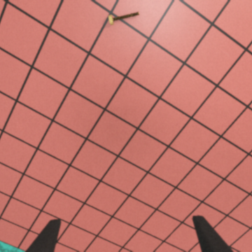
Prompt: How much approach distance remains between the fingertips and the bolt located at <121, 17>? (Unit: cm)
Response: I'd say 24.3 cm.

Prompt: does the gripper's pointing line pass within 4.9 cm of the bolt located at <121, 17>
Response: no

